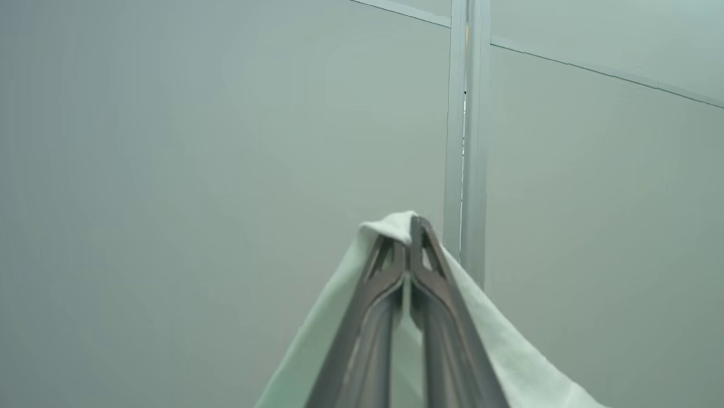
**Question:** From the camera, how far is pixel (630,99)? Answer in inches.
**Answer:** roughly 23.7 in

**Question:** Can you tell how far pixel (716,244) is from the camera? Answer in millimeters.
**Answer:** roughly 614 mm

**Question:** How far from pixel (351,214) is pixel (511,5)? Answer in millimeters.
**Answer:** roughly 449 mm

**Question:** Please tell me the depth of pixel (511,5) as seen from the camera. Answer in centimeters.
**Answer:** roughly 54.9 cm

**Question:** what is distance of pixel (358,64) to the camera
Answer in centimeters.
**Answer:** roughly 49.2 cm

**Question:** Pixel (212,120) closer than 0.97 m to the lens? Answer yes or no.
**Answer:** yes

